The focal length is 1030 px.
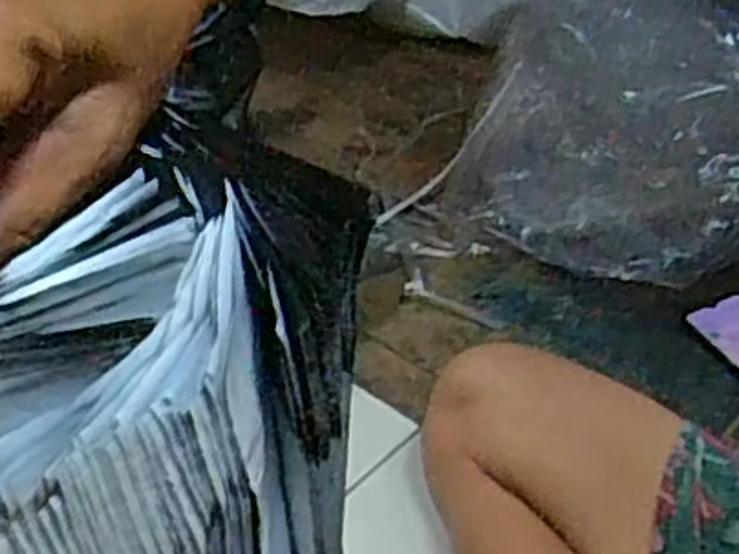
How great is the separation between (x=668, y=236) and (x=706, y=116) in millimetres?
124

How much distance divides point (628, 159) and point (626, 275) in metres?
0.110

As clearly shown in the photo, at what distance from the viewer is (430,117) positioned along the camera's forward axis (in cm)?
116.9

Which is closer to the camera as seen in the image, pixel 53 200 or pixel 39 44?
pixel 39 44

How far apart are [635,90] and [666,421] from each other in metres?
0.451

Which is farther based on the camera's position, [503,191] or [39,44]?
[503,191]

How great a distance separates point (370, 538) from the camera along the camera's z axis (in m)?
0.734

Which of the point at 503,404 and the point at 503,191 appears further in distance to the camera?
the point at 503,191

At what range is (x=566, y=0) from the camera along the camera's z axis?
1.120 metres

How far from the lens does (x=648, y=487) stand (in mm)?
635

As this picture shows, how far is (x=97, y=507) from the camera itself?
0.210 meters

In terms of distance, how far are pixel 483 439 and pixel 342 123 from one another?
0.568 metres

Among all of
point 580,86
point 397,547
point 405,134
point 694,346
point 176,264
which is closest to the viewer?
point 176,264

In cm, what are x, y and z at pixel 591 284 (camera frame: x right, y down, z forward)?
(20.9, 0.7, 96.3)

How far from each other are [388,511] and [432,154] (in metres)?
0.477

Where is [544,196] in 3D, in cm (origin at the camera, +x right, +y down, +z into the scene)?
(16.7, -7.7, 97.8)

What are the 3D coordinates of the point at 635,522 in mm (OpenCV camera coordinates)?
(163, 150, 627)

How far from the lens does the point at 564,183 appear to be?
975 mm

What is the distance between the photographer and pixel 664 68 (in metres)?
1.029

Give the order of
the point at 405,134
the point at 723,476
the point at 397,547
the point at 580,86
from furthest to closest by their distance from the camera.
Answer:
the point at 405,134 → the point at 580,86 → the point at 397,547 → the point at 723,476

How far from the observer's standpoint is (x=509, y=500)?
25.33 inches

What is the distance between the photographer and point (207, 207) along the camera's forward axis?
0.252m

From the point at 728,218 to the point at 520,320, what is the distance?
225 mm
